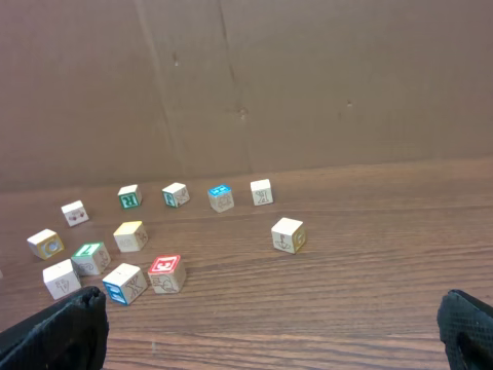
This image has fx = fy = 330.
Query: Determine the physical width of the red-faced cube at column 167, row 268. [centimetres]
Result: 3.8 cm
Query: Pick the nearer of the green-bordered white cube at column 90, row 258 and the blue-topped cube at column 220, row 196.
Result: the green-bordered white cube
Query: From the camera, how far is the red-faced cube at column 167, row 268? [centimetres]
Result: 36.9 cm
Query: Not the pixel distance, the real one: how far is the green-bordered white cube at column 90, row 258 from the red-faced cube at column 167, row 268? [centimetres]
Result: 12.4 cm
